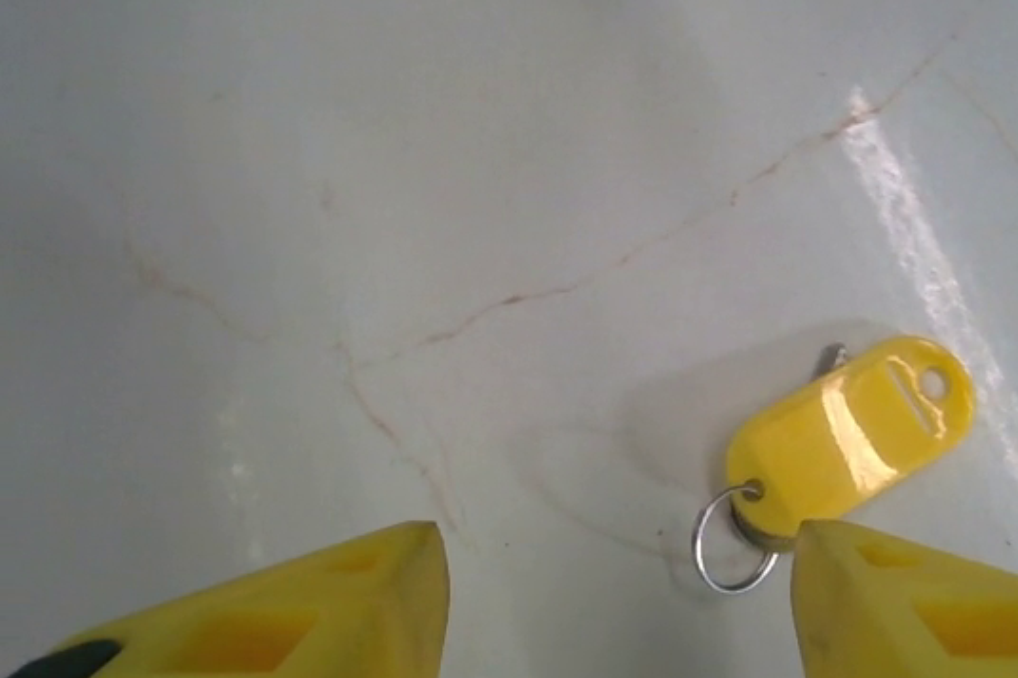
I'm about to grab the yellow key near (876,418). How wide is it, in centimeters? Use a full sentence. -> Side to side, the width of the yellow key near (876,418) is about 2.1 centimeters.
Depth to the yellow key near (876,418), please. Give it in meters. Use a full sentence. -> The depth of the yellow key near (876,418) is 0.131 meters.
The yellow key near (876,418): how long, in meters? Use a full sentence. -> The physical length of the yellow key near (876,418) comes to roughly 0.049 meters.
